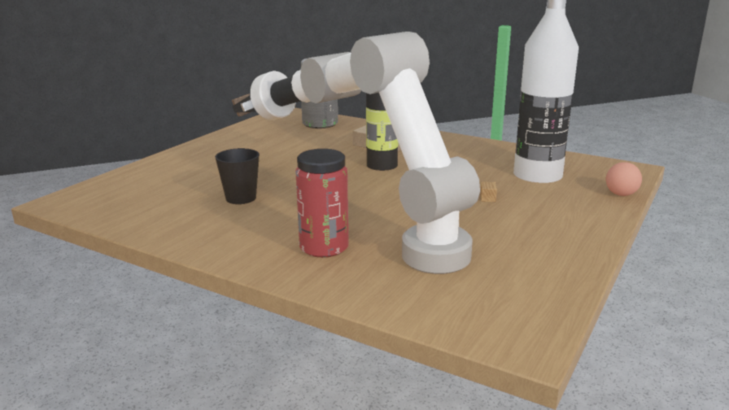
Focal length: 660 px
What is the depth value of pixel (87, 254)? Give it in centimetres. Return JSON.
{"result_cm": 248.4}

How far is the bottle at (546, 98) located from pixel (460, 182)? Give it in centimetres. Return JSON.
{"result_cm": 35.8}

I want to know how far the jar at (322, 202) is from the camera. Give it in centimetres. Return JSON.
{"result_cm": 87.4}

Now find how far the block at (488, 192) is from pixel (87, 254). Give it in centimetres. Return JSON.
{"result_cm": 189.2}

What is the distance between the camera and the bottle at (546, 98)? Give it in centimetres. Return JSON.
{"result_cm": 110.9}

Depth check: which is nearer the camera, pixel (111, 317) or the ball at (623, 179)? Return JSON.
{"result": "ball at (623, 179)"}

